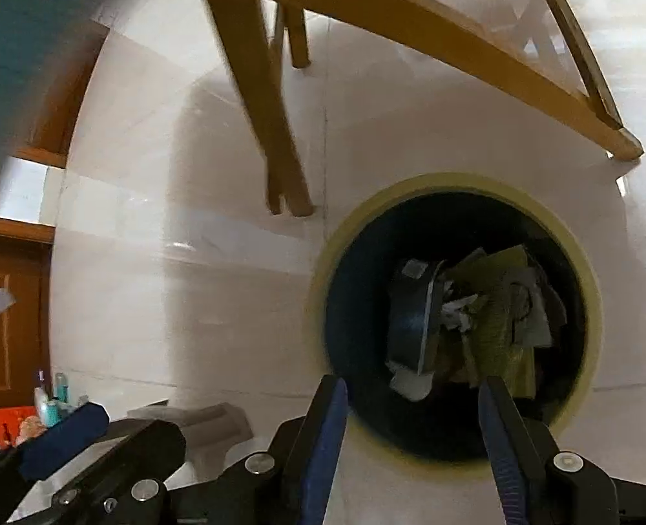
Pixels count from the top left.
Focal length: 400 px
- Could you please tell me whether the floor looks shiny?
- Yes, it looks shiny.
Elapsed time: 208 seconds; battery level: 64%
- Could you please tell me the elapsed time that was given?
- 208 seconds
- Which one is deeper in the image, the spot at (511, 295) or the spot at (177, 305)?
- The spot at (177, 305) is deeper.
- How far away from the viewer does the trash located at (471, 319) sit? I need it in m.
- Around 0.372 m.
- how far apart the trash located at (471, 319) and the spot at (177, 305)
I need it in m.
- Best guess: 0.616 m.
- nearer the camera? the spot at (491, 188) or the spot at (636, 141)
- The nearer one is the spot at (491, 188).
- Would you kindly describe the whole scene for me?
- The camera looks down at a round bin with a pale yellow rim and a dark interior, holding a dark box-like item and crumpled scraps. It stands on a glossy, light-coloured floor near some wooden furniture legs. Black and blue gripper fingers reach in from the bottom edge, and some small bottles can be seen at the lower left.
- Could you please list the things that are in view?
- In view are a round bin with discarded items inside, wooden furniture legs, a glossy floor, brown wooden panels, small bottles and the gripper's fingers.
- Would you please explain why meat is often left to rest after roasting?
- Resting lets the juices settle back through the meat, so less is lost when it is carved.
